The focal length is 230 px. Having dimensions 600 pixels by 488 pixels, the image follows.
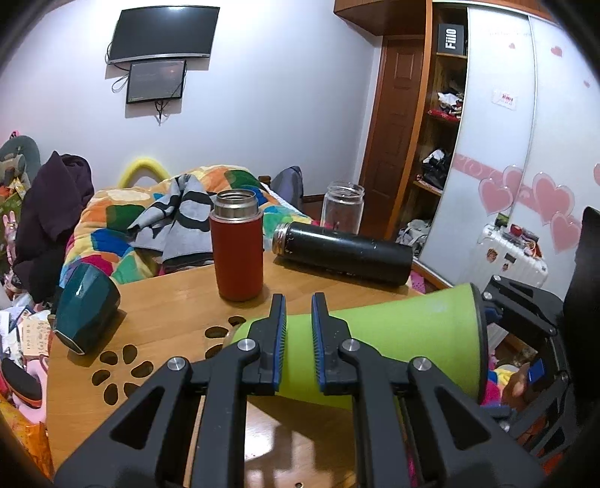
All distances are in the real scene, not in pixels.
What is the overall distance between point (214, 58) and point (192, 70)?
0.18 meters

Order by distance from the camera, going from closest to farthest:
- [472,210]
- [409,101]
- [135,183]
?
[472,210]
[135,183]
[409,101]

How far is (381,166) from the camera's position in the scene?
2295mm

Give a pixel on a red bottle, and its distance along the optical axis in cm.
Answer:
[236,248], 24.2 cm

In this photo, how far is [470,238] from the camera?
44.43 inches

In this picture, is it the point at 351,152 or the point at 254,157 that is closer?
the point at 254,157

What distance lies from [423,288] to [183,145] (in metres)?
1.93

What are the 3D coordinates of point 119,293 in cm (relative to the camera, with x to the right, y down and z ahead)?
(-21.5, 6.1, 20.7)

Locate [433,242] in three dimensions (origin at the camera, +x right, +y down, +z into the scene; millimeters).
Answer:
(895, -2, 1370)

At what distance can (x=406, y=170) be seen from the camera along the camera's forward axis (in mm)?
1385

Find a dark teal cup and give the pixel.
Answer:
(86, 306)

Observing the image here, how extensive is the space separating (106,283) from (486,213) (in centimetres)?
155.3

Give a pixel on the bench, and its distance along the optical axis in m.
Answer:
(180, 300), 0.263 m

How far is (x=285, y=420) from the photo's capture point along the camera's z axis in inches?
5.88

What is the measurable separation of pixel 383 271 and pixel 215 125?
168.8cm

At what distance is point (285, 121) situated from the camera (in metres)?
1.81

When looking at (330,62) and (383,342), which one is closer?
(383,342)

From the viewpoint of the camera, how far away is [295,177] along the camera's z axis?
1.87 m

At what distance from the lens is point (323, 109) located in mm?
1949

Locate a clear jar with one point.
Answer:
(343, 207)

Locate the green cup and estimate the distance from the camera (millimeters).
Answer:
[398,338], 84 millimeters

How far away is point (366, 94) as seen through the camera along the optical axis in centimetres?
211.9

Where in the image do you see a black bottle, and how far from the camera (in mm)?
[345,253], 328 mm
